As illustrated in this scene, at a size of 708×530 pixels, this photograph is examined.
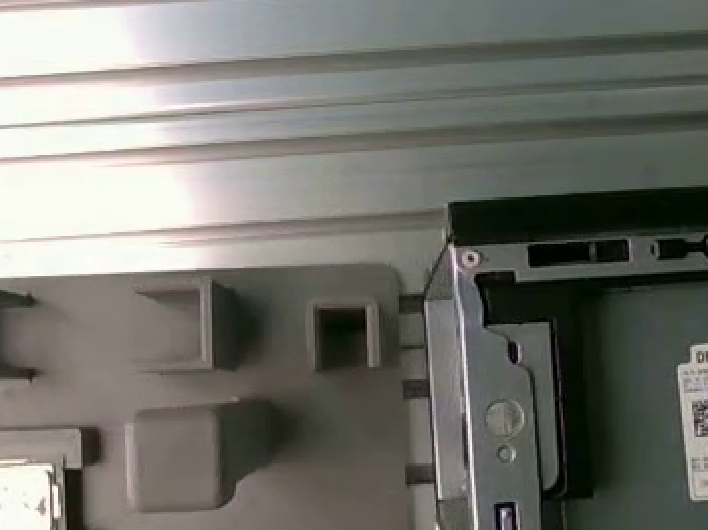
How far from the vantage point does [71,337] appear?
0.376 m

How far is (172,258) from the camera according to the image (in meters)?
0.386

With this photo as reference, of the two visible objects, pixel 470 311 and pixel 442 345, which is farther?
pixel 442 345

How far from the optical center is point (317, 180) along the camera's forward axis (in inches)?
15.27

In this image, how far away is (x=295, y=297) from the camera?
1.227ft

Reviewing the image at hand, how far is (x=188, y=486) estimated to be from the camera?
22.7 centimetres

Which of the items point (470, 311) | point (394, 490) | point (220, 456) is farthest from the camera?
point (394, 490)

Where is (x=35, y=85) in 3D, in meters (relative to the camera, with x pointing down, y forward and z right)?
(-0.086, 0.401, -0.153)

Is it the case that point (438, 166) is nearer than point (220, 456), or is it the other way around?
point (220, 456)

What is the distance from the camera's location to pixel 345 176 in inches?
15.25

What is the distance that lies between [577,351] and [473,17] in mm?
238

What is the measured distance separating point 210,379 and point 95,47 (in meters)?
0.172

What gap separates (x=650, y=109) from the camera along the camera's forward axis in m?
0.385

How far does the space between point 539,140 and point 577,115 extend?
0.022 metres

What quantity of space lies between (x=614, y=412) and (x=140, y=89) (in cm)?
28.4

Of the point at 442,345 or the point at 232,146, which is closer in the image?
the point at 442,345

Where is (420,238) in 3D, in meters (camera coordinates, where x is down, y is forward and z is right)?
(-0.012, 0.381, 0.032)

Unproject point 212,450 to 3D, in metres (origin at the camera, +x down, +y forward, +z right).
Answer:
(0.053, 0.229, -0.040)

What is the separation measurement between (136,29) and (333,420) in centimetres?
21.2

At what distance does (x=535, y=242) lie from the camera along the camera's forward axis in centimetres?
20.9

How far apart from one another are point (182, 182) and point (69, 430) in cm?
12.6

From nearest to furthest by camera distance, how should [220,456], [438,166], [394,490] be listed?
[220,456]
[394,490]
[438,166]

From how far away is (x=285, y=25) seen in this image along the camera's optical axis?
39.9 cm
